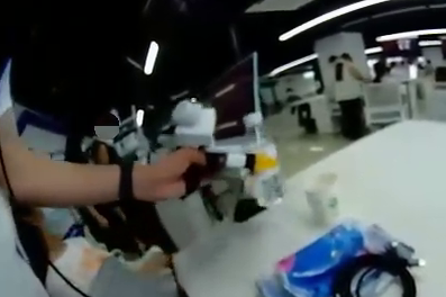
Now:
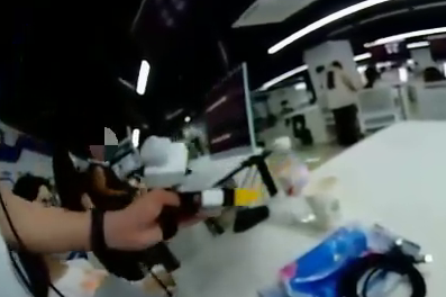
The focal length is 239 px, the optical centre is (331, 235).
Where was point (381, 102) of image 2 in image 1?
[388, 98]
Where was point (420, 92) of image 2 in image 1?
[429, 91]
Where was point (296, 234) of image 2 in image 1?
[294, 228]
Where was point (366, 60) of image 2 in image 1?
[377, 54]
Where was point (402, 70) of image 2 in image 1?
[413, 67]
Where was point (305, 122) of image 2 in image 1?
[310, 111]
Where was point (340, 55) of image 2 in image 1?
[352, 47]
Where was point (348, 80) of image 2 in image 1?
[357, 73]
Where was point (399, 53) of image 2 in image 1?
[410, 50]
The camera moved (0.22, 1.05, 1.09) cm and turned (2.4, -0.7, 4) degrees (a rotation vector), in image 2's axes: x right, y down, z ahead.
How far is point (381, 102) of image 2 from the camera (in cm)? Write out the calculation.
In image 1: (388, 98)
Lens distortion: too large to triangulate
Depth by eye ≈ 259.7 cm
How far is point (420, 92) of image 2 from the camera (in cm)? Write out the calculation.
In image 1: (429, 91)
Lens distortion: too large to triangulate
Depth by eye ≈ 99.5 cm
